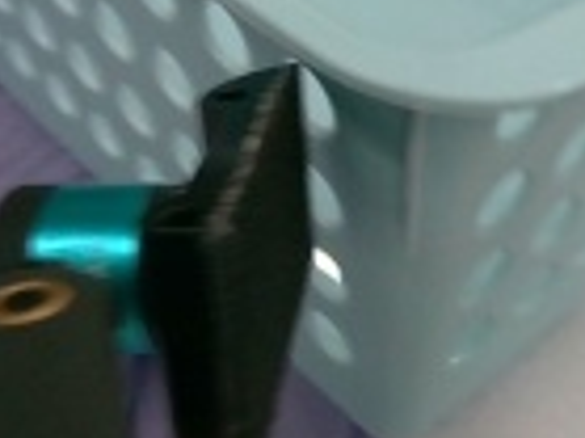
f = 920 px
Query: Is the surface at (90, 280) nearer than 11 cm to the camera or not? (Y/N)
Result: Y
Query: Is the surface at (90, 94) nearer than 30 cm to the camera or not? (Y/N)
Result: Y
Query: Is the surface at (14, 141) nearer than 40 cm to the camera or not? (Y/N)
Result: Y
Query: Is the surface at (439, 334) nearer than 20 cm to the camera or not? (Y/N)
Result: Y
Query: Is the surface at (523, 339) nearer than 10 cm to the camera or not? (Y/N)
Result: N
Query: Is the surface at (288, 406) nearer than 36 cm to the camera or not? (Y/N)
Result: Y
